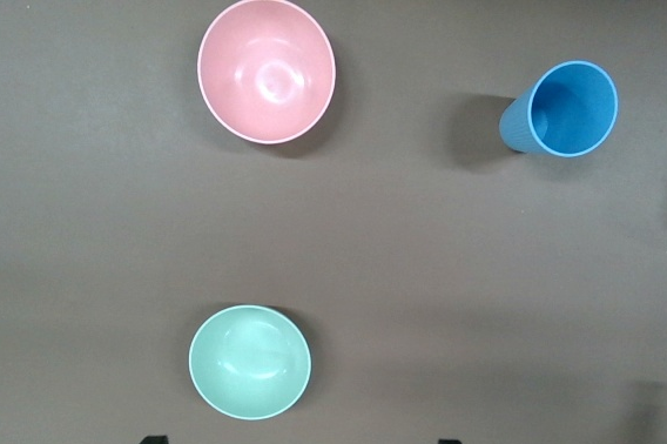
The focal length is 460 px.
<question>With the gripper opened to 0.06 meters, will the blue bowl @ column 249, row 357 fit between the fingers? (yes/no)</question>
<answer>No.</answer>
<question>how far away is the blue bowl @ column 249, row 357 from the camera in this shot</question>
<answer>Estimated at 54 centimeters.</answer>
